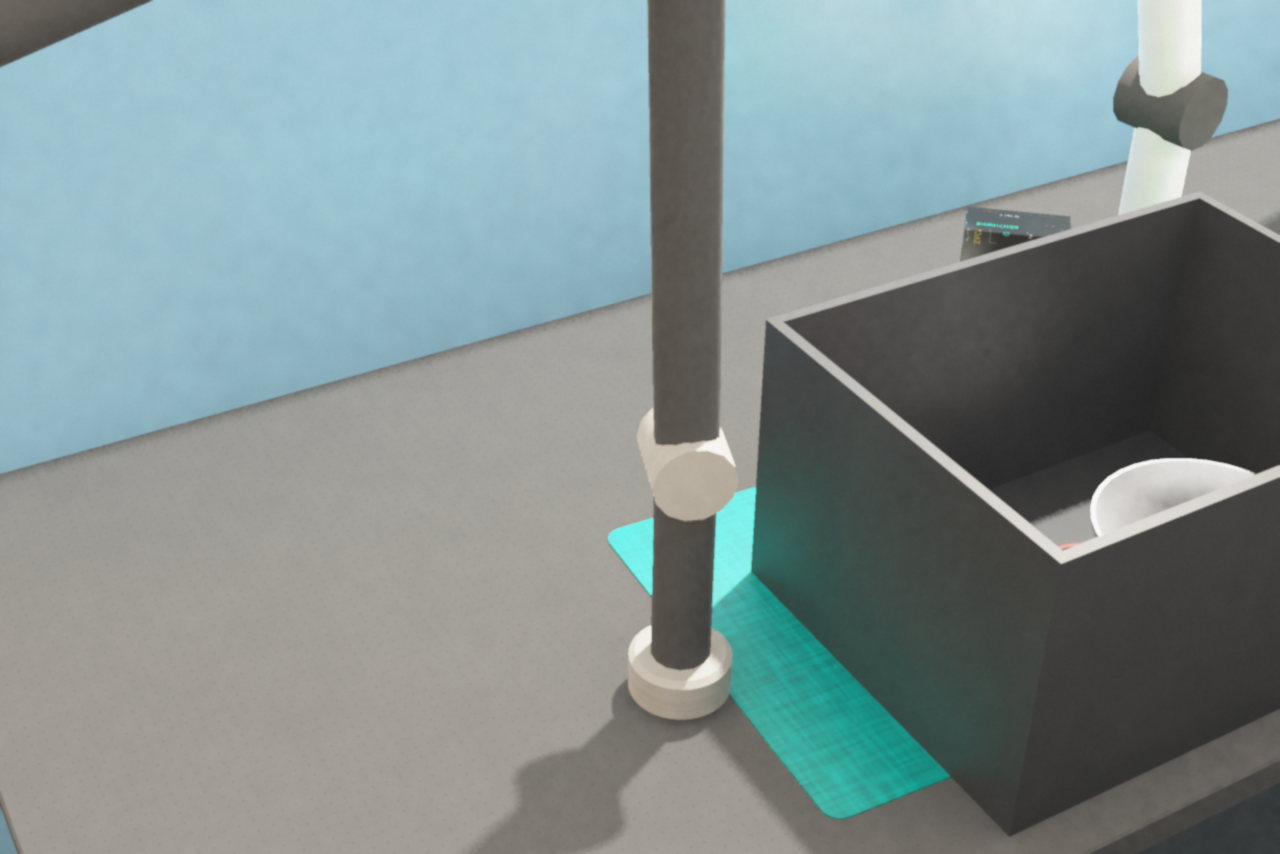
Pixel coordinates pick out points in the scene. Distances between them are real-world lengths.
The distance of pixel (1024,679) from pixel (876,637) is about 6.1 inches.
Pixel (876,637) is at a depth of 46.2 inches.
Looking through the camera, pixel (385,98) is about 55.4 inches away.
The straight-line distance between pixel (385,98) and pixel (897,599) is 23.4 inches.
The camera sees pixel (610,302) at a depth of 64.3 inches.
